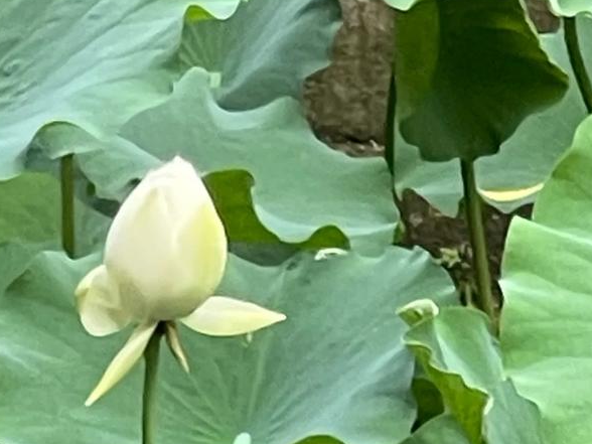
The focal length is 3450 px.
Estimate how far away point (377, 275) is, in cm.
250.3
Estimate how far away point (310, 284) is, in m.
2.535
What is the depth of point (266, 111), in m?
2.755
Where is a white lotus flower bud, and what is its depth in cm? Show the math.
Pixel: (163, 271)
Edges: (93, 404), (190, 166)
Apparent span = √((190 − 93)² + (404 − 166)²) = 257 px
Actual span ≈ 16.1 cm
Distance = focal length × actual span / apparent span = 3450 × 16.1 / 257 = 216.1 cm
